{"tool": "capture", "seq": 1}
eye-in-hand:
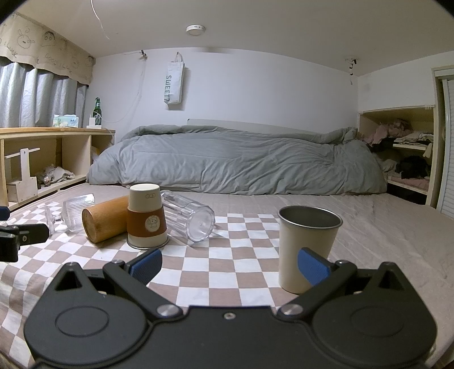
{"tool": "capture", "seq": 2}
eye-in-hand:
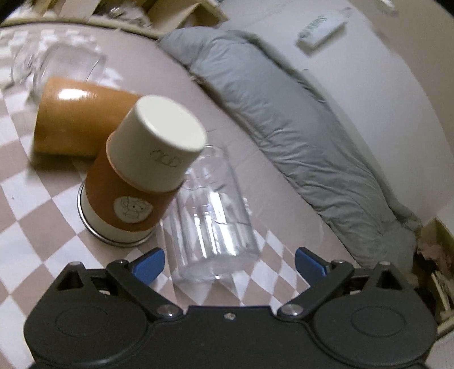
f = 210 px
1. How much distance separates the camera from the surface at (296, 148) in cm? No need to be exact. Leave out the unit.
80
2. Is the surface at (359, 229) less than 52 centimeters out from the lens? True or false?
false
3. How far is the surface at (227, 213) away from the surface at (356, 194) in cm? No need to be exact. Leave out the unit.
92
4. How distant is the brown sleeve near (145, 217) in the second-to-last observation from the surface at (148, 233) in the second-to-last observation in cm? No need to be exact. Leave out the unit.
3
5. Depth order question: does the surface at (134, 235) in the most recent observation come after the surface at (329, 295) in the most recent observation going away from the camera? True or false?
true
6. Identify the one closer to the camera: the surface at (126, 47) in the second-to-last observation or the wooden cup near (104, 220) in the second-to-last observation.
wooden cup near (104, 220) in the second-to-last observation
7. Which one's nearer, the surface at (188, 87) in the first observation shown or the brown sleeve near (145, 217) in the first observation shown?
brown sleeve near (145, 217) in the first observation shown
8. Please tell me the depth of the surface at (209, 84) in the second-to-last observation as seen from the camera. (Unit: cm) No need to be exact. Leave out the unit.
131
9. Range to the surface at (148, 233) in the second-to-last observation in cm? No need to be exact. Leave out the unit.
33
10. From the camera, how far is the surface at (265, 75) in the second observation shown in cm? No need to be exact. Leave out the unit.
78
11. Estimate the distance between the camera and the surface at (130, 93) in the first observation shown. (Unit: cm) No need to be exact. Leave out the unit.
127
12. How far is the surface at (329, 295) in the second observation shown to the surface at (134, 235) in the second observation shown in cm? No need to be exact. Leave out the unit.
14
